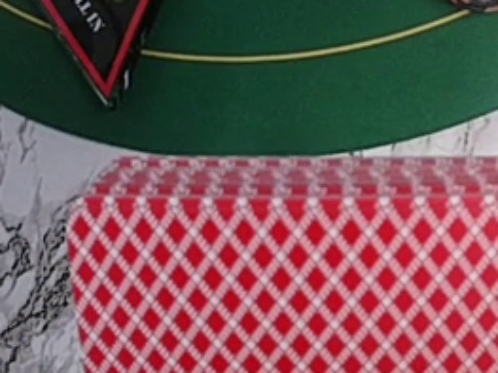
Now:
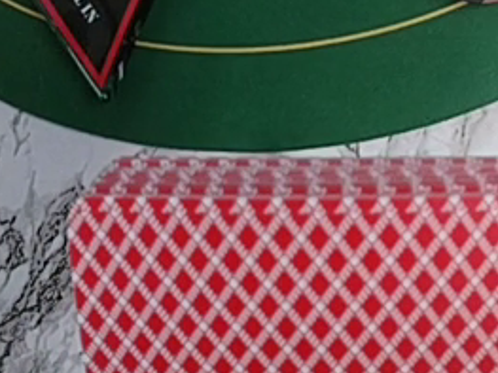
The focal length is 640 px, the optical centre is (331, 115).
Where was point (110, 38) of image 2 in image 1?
[116, 47]
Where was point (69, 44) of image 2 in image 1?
[75, 53]
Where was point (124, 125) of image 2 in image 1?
[129, 133]
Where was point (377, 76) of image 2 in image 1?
[381, 85]
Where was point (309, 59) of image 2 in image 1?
[313, 68]
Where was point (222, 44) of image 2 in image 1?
[227, 53]
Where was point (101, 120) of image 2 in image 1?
[107, 128]
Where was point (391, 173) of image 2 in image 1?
moved
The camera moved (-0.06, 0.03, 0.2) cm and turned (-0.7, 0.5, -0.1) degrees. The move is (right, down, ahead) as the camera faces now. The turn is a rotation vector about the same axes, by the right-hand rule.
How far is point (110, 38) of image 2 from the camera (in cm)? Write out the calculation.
Same point in image 1: (116, 47)
Lens distortion: too large to triangulate
Depth by eye ≈ 21.6 cm
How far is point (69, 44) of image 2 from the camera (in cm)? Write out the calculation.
Same point in image 1: (75, 53)
Lens distortion: too large to triangulate
Depth by eye ≈ 21.6 cm
